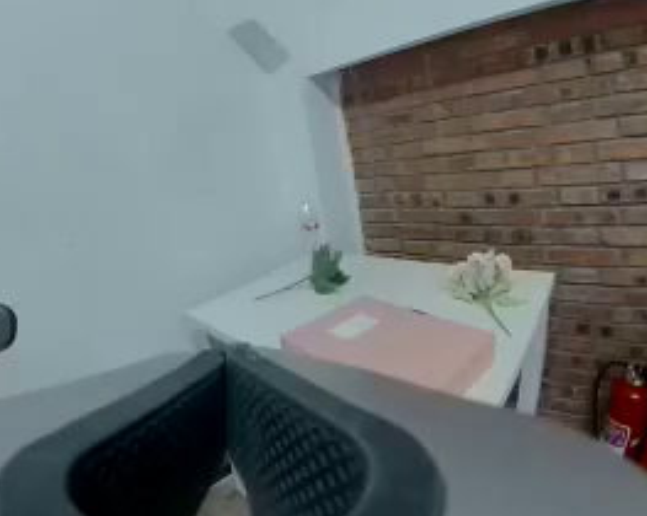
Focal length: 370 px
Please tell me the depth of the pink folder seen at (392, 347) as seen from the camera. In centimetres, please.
I'd say 68.1 cm.

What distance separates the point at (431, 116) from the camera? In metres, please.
The depth is 1.233 m.

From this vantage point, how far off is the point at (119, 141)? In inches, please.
36.7 in or so.

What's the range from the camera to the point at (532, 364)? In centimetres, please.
Depth: 103.4 cm.

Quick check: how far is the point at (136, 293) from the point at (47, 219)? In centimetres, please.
Best guess: 34.2 cm.

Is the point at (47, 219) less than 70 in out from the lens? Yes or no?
yes

